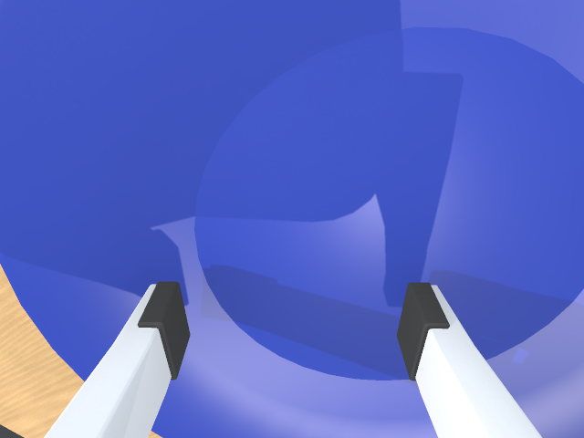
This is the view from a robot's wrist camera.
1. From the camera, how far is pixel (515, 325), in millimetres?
128
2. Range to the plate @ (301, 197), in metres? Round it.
0.11
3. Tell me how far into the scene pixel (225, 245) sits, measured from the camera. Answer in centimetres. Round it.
12
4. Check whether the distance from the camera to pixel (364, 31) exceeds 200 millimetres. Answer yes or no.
no
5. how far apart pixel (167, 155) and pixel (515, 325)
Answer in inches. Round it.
5
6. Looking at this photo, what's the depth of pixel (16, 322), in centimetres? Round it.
15
